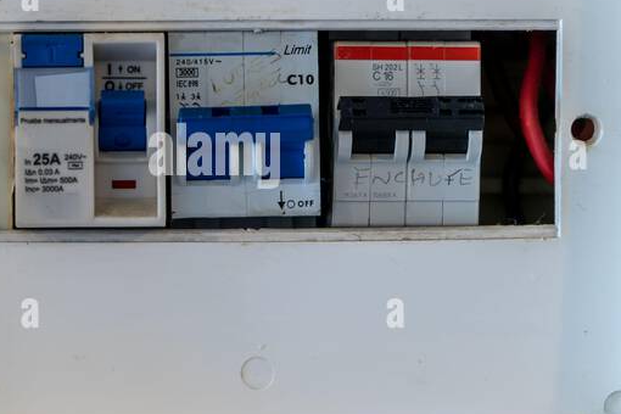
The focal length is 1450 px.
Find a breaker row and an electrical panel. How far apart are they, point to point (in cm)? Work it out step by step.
Breaker row: pixel (245, 129), depth: about 34.1 cm
Electrical panel: pixel (256, 133), depth: about 34.2 cm
Offset across the image: about 0.3 cm
Depth offset = 34.2 - 34.1 = 0.1 cm
Straight-line distance = sqrt(offset across the image^2 + depth offset^2) = sqrt(0.3^2 + 0.1^2) = 0.3 cm
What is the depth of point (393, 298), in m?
0.341
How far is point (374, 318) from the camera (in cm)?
34.1
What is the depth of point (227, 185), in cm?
34.4
